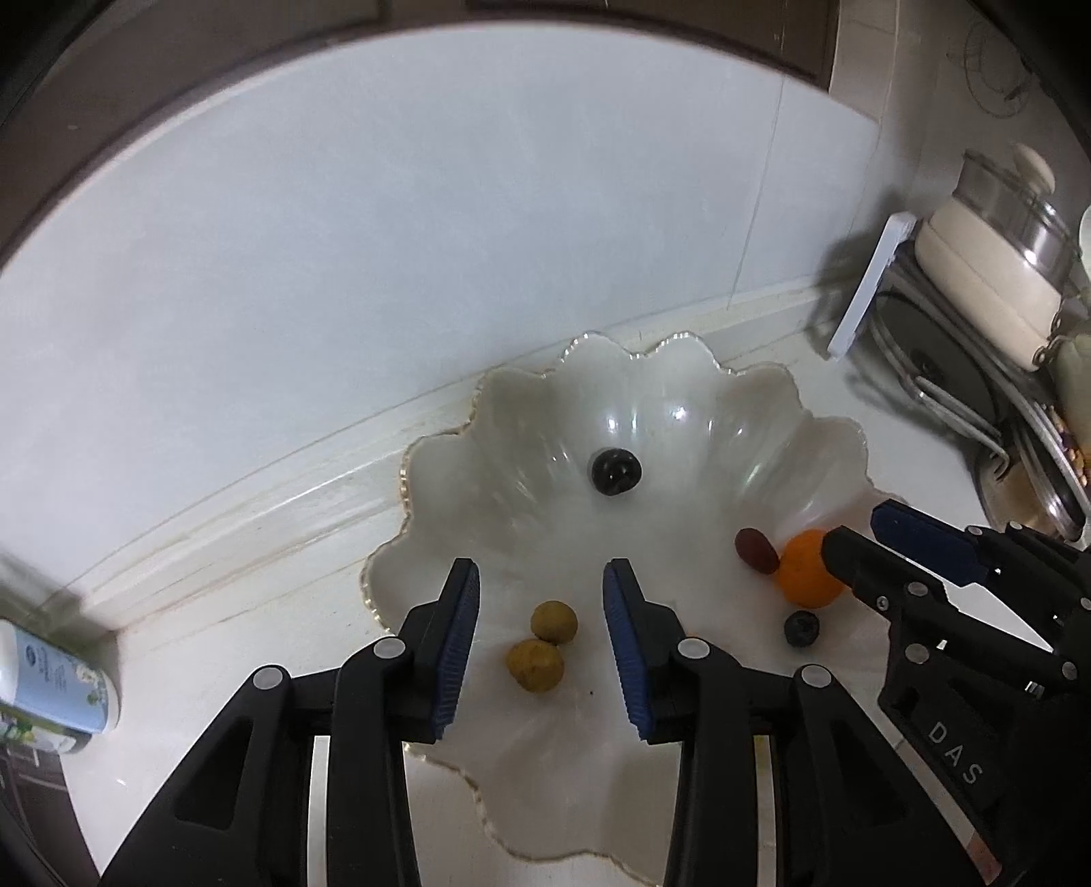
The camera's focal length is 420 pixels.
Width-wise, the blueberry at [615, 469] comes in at 0.030m.
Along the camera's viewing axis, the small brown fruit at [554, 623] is 0.196m out.
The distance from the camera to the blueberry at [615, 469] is 0.241m.
